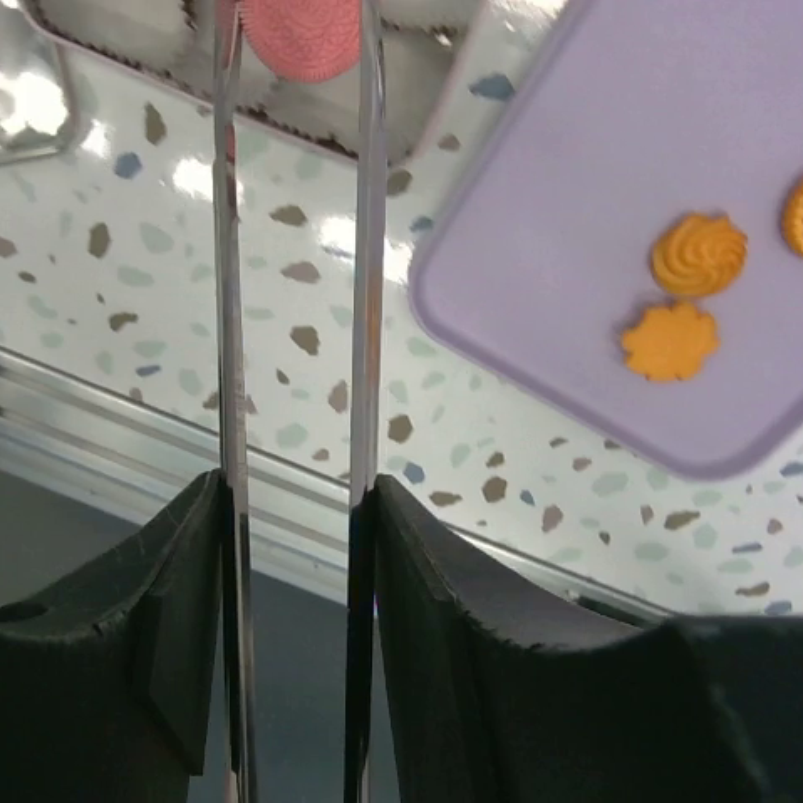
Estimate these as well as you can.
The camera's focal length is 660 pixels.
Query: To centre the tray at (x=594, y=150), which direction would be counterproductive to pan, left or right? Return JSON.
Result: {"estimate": "left"}
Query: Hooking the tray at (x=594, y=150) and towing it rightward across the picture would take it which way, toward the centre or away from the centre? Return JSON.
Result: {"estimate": "away from the centre"}
